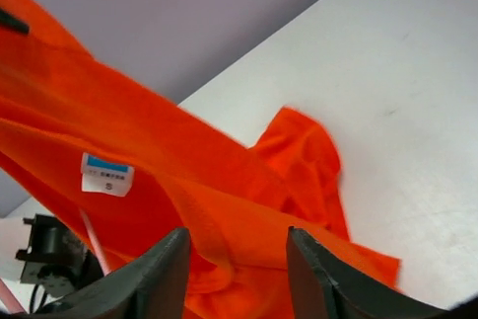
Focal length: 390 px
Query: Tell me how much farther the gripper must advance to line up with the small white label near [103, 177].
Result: I'd say 5 centimeters.
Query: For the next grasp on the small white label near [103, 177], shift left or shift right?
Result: Left.
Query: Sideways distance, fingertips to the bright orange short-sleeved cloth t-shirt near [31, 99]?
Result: That's 11 centimeters left.
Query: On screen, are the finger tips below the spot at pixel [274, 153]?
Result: Yes.
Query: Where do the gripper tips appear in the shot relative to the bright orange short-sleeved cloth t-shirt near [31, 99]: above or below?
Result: The gripper tips appear below the bright orange short-sleeved cloth t-shirt near [31, 99] in the shot.
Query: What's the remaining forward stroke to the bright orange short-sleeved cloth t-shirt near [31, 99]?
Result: The bright orange short-sleeved cloth t-shirt near [31, 99]: 8 centimeters.
